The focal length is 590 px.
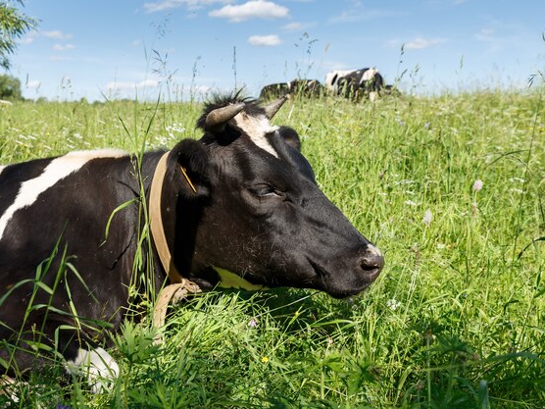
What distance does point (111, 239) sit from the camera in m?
3.31

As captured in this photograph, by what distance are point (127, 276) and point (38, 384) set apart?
97 centimetres

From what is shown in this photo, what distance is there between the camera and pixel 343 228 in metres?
3.04

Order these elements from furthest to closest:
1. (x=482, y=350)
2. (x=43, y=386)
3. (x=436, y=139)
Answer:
(x=436, y=139)
(x=482, y=350)
(x=43, y=386)

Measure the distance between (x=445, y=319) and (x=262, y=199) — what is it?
1.17 meters

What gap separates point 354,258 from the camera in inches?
115

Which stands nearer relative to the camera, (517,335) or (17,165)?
(517,335)

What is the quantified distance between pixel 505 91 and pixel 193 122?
777 cm

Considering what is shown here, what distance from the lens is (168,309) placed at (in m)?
3.50

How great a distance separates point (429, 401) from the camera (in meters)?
1.98

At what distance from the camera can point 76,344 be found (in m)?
2.88

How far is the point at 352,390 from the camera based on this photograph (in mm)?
2129

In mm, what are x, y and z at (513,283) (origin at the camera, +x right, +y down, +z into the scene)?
(1460, 482, 3592)

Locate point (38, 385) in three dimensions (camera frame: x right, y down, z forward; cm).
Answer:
(-93, 72, 237)

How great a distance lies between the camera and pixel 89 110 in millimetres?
9525

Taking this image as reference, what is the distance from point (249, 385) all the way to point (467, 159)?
3.99 meters

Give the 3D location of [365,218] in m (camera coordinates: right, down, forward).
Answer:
(0.71, 0.11, 4.57)

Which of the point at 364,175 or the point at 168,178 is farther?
the point at 364,175

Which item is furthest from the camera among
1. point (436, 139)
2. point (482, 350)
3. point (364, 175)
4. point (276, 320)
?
point (436, 139)

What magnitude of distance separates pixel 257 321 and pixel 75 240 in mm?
1087

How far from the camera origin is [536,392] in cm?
246

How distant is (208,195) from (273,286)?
62 cm

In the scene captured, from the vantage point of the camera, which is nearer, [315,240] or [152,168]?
[315,240]
